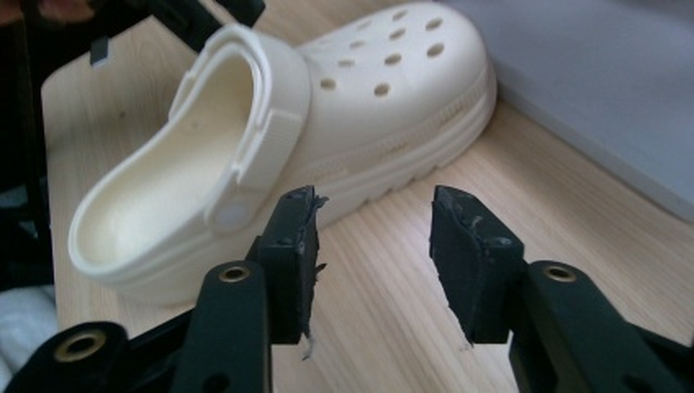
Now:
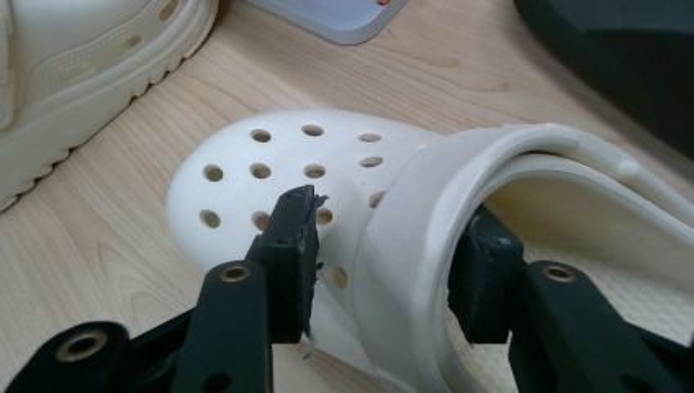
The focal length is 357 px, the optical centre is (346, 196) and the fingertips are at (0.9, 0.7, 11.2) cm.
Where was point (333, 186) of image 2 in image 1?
out of view
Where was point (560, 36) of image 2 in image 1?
out of view
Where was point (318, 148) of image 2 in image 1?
out of view
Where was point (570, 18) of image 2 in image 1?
out of view
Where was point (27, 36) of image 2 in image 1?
[308, 140]
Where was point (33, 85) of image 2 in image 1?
[285, 186]
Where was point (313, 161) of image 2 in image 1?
out of view
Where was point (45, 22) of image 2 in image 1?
[332, 127]
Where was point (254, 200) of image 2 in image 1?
out of view
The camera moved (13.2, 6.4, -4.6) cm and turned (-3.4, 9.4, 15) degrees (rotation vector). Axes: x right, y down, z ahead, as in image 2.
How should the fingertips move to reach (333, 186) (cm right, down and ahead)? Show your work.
In image 1: out of view, so can't triangulate
Depth ≈ 11.8 cm
Right of the camera = (x − centre x) × depth / focal length = (333 − 346) × 11.8 / 357 = -0.4 cm
Down from the camera = (y − centre y) × depth / focal length = (186 − 196) × 11.8 / 357 = -0.3 cm
Offset = (right, down, depth) − fingertips = (-0.4, -0.3, 11.8) − (0.9, 0.7, 11.2) = (-1.3, -1.0, 0.6) cm
Between the fingers? maybe
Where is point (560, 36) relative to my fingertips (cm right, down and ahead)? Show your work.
In image 1: out of view, so can't triangulate
Depth ≈ 18.2 cm
Right of the camera = (x − centre x) × depth / focal length = (560 − 346) × 18.2 / 357 = 10.9 cm
Down from the camera = (y − centre y) × depth / focal length = (36 − 196) × 18.2 / 357 = -8.2 cm
Offset = (right, down, depth) − fingertips = (10.9, -8.2, 18.2) − (0.9, 0.7, 11.2) = (10.0, -8.9, 7.0) cm
Between the fingers? no
